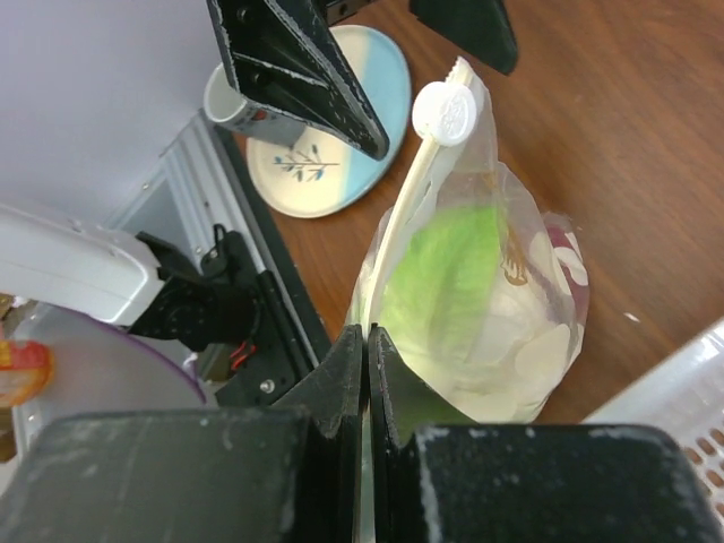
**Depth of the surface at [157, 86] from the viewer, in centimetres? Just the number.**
54.4

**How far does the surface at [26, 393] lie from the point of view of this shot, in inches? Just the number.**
26.5

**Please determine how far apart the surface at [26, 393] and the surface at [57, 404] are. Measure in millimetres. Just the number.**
47

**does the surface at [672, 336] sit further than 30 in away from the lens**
No.

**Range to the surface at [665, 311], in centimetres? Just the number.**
29.6

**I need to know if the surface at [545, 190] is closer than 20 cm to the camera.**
No.

